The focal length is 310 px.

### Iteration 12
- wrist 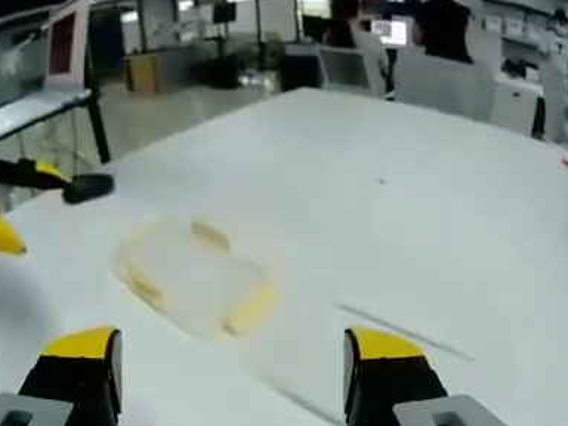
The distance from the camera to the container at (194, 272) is thirty-four centimetres.
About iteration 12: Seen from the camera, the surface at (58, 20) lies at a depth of fifty-four centimetres.
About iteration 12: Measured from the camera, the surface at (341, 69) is one hundred ninety-eight centimetres away.

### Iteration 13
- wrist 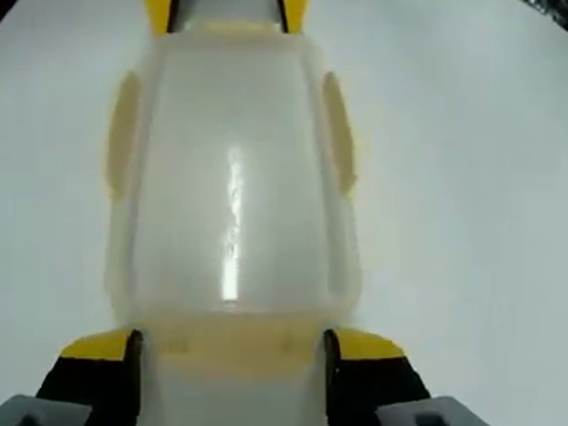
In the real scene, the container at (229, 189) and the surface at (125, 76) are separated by ten centimetres, point to point.

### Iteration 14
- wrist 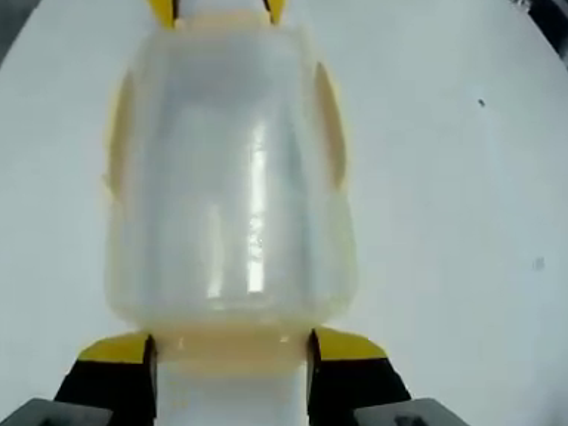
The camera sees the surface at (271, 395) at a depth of eighteen centimetres.
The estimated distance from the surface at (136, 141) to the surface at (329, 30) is twenty-five centimetres.

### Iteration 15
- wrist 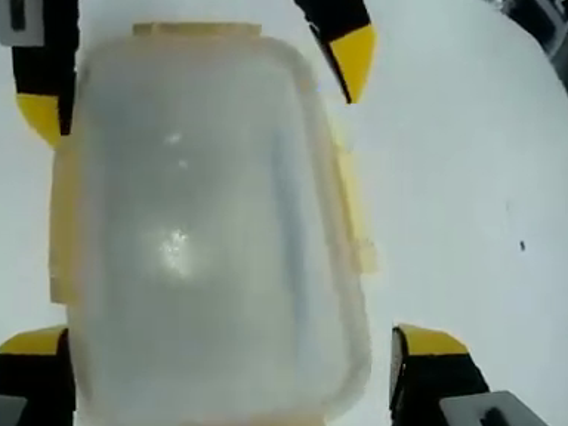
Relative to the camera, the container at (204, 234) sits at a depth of seventeen centimetres.
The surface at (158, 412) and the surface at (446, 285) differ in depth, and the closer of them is the surface at (158, 412).
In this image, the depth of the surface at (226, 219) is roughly seventeen centimetres.
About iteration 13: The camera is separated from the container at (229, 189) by fifteen centimetres.
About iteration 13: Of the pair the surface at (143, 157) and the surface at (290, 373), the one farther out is the surface at (143, 157).
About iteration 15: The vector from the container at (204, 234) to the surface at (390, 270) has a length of thirteen centimetres.
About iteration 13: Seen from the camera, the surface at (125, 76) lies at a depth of sixteen centimetres.
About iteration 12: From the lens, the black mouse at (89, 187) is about forty-six centimetres away.
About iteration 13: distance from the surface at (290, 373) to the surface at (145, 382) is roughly six centimetres
